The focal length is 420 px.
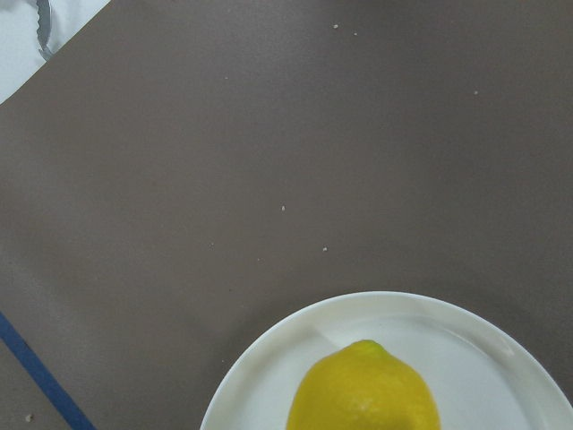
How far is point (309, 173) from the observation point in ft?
0.781

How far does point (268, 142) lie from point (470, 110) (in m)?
0.117

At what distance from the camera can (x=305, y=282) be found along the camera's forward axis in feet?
0.743

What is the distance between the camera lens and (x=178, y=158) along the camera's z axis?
0.812 ft

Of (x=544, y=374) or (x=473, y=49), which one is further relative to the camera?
(x=473, y=49)

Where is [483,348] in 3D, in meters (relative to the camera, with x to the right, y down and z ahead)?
(0.096, 0.065, 0.203)

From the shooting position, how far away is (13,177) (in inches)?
10.05

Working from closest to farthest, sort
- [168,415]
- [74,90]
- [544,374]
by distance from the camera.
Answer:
1. [544,374]
2. [168,415]
3. [74,90]

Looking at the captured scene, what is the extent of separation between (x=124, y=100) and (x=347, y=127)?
0.456 feet

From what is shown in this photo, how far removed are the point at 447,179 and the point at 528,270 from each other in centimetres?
6.3

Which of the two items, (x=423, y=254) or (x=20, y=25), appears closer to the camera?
(x=423, y=254)

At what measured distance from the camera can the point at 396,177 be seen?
233 millimetres

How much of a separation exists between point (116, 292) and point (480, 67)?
24.5 cm

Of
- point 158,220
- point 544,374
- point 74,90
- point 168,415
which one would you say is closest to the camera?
point 544,374

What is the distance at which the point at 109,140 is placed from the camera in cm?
25.4

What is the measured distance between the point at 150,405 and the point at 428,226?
0.178 meters

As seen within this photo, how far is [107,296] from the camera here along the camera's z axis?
0.773 feet

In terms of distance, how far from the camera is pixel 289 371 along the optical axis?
0.696 ft

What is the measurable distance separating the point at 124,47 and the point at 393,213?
197 millimetres

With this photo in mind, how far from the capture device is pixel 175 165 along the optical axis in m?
0.247

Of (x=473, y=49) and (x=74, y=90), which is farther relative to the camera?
(x=74, y=90)

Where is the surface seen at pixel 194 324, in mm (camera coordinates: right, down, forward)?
(-50, 59, 228)

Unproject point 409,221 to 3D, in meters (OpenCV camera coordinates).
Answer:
(0.067, 0.003, 0.228)
